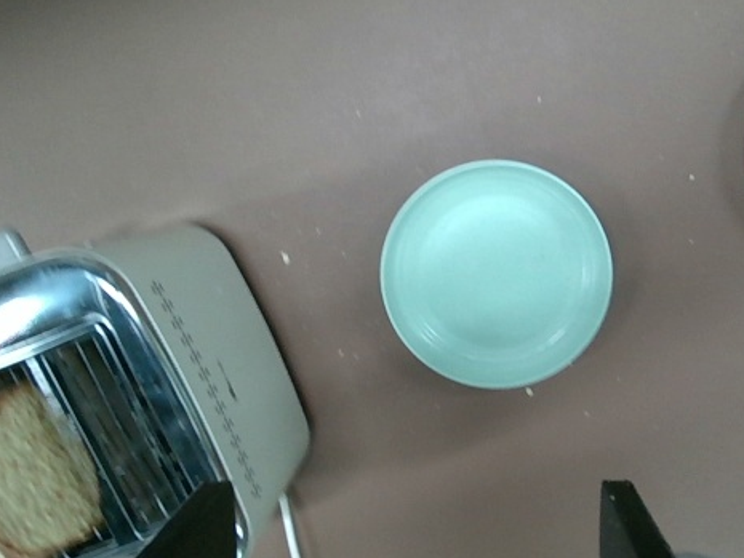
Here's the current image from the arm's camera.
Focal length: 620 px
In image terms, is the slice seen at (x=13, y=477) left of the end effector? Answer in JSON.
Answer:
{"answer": true}
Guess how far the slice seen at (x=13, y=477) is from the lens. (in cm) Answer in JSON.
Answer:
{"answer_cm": 38.1}
